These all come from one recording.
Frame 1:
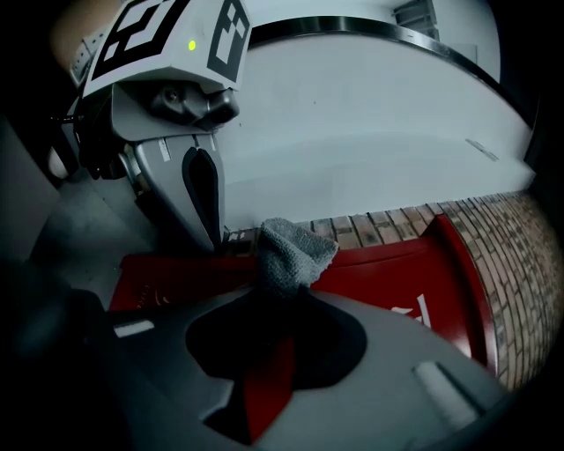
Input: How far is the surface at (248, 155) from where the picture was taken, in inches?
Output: 15.9 inches
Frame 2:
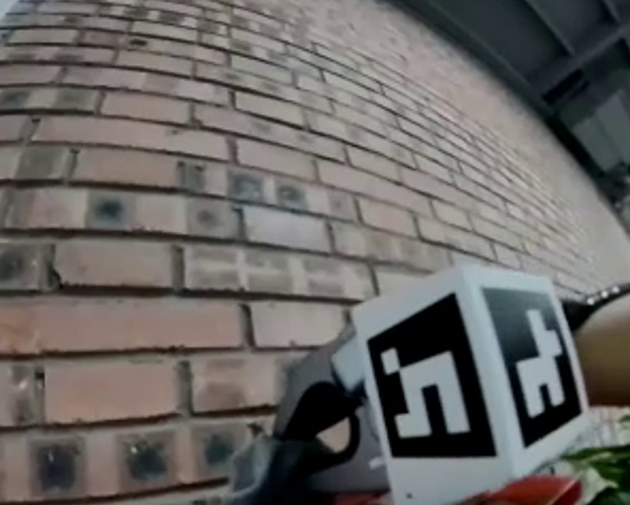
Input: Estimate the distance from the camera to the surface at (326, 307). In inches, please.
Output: 14.3 inches
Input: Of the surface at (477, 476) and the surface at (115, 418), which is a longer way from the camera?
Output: the surface at (115, 418)
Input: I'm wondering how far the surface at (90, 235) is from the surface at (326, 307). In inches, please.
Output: 10.1 inches
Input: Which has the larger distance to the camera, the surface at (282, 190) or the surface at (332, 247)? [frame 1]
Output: the surface at (282, 190)
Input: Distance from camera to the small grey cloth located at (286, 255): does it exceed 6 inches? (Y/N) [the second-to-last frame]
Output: N
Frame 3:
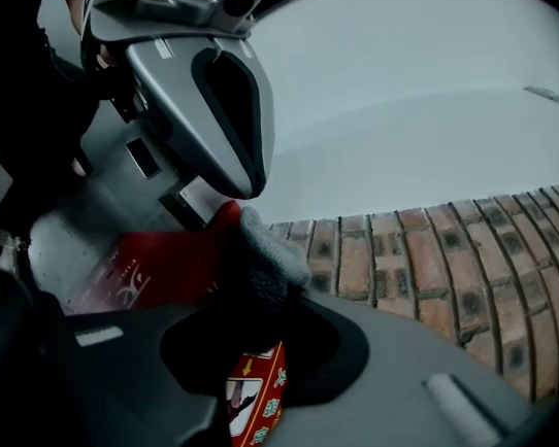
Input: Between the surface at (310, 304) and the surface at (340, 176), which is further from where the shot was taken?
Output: the surface at (340, 176)
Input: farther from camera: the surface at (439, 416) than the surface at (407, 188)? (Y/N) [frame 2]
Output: N
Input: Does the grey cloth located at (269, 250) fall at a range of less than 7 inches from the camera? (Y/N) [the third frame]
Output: Y
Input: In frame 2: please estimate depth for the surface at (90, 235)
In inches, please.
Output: 11.1 inches
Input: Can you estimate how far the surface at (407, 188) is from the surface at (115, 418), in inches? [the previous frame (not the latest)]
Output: 21.8 inches
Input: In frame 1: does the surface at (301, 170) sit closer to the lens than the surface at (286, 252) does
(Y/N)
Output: N
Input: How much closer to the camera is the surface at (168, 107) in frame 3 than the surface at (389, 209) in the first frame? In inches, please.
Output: 12.0 inches
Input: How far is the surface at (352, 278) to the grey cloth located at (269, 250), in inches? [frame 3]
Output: 7.9 inches
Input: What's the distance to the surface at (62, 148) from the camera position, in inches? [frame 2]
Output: 12.5 inches
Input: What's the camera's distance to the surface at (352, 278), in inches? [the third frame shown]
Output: 9.3 inches
